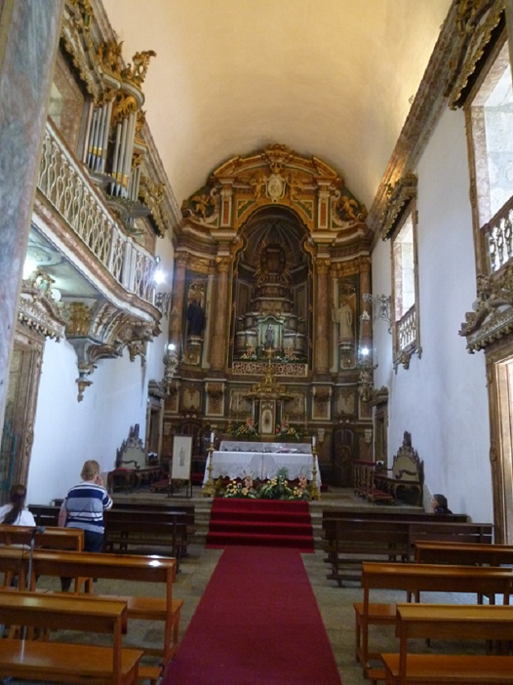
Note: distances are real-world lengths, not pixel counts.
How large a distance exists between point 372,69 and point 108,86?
6661mm

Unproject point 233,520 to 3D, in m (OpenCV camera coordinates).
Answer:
(-0.42, 3.21, 9.46)

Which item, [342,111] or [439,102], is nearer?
[439,102]

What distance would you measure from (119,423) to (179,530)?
5.46m

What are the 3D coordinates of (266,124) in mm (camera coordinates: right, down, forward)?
(324, -7171, 17250)

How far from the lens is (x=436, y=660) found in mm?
3070

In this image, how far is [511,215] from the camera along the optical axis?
6.95 metres

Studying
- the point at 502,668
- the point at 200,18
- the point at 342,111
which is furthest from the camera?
the point at 342,111

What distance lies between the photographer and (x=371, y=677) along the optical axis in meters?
3.45

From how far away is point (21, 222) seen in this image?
339cm

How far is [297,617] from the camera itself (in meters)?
5.09

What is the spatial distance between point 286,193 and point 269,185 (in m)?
0.68

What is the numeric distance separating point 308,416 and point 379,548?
9907 mm

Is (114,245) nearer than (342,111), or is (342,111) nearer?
(114,245)

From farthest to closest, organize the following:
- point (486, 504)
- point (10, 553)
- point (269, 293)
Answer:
point (269, 293) → point (486, 504) → point (10, 553)

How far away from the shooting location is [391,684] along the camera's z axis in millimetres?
2922

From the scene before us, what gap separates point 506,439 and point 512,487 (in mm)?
608

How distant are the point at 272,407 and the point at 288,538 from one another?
685 cm

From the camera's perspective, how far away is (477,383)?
25.5ft

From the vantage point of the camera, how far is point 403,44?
11.3m

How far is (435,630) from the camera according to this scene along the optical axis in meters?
2.72

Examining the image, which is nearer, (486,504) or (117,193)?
(486,504)

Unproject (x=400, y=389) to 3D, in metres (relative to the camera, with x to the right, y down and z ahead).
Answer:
(3.47, 1.13, 12.66)
